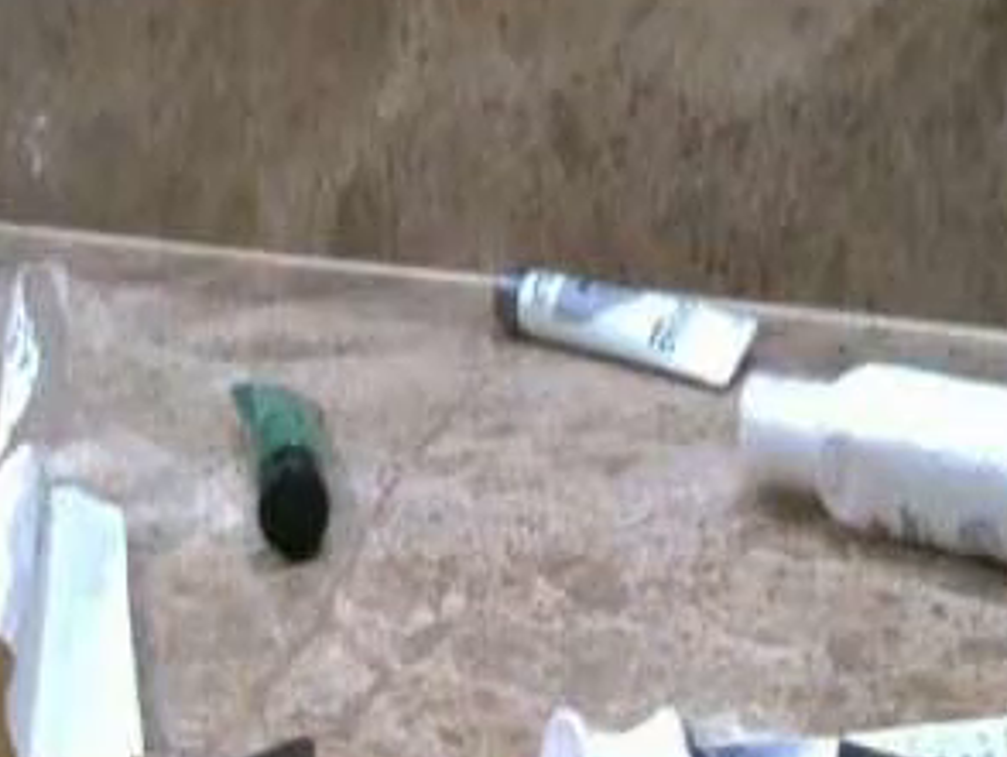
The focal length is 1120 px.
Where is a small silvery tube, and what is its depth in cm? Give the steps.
Pixel: (697, 340)
Edges: (498, 291), (744, 354)
Span in pixels = √((744 - 498)² + (354 - 291)²) = 254 px
True span ≈ 10.8 cm
Distance from the camera = focal length · true span / span in pixels = 1120 · 10.8 / 254 = 47.6 cm
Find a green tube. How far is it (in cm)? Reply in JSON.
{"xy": [286, 426], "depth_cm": 38.7}
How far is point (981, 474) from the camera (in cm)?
30.9
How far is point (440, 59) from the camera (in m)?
0.52
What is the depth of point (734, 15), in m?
0.46
